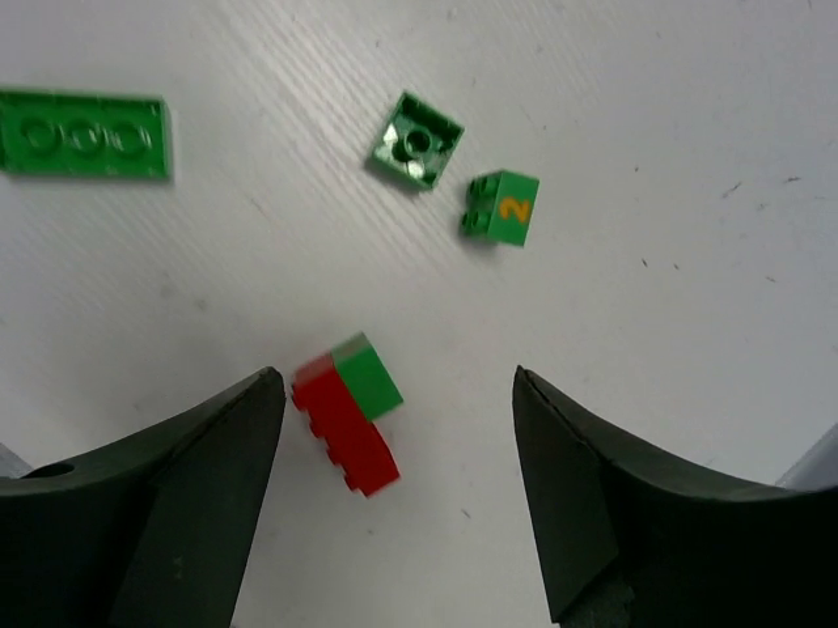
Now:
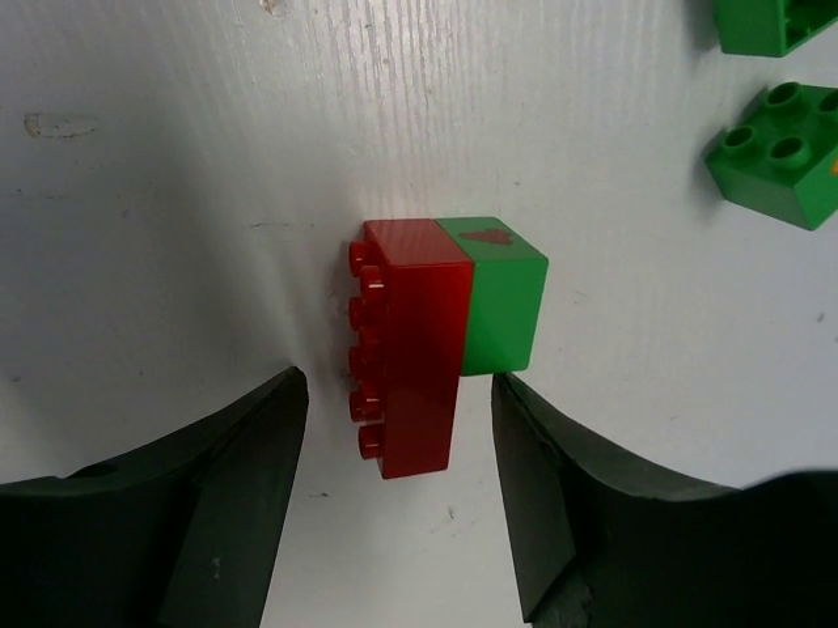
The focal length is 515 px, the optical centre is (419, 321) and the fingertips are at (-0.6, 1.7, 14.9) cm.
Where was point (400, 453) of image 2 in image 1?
[355, 469]
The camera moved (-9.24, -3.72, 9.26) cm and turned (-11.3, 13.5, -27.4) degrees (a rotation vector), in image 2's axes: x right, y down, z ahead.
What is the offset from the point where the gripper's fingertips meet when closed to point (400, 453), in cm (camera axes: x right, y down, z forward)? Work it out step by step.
Same point in image 1: (355, 469)
Lens distortion: small
With the camera's turn undone = (355, 469) rotated by (11.3, -13.5, 27.4) degrees = (193, 297)
Disparity in x = 193 - 400 = -207 px
Pixels from centre = 193 - 419 = -226 px
Depth = (focal length · move right - pixels from centre · move ahead) / disparity = (515 · (-9.24) - (-226) · 9.26) / (-207) = (-4758.6 - (-2092.76)) / (-207) = -2665.84 / (-207) = 12.9 cm
Right of the camera = (x - centre x) · depth / focal length = (400 - 419) · 12.9 / 515 = -0.5 cm
Down from the camera = (y - centre y) · depth / focal length = (453 - 321) · 12.9 / 515 = 3.3 cm
From the fingertips = (right, down, depth) - fingertips = (-0.5, 3.3, 12.9) - (-0.6, 1.7, 14.9) = (0.1, 1.6, -2.0) cm
Between the fingers? maybe
